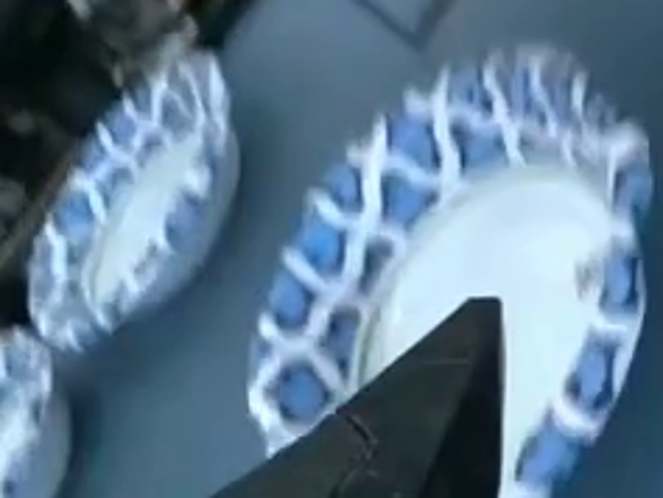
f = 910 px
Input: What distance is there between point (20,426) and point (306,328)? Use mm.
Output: 284 mm
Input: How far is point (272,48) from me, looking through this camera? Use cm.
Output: 59.6 cm
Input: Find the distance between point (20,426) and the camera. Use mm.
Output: 602 mm
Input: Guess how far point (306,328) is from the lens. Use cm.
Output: 38.9 cm
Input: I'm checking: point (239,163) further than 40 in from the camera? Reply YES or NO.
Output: NO
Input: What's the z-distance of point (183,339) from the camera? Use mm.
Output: 516 mm
